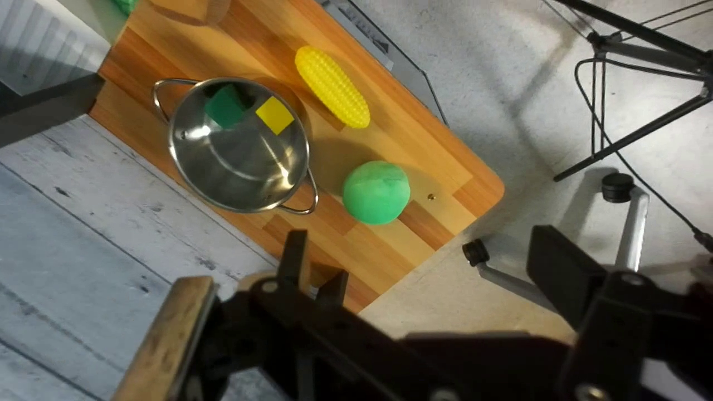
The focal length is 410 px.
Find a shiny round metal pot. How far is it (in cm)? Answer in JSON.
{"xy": [234, 166], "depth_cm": 43.3}
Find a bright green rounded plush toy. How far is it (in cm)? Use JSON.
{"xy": [377, 192], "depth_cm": 36.9}
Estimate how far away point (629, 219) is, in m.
1.02
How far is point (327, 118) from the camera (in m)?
0.41
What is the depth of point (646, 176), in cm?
109.7
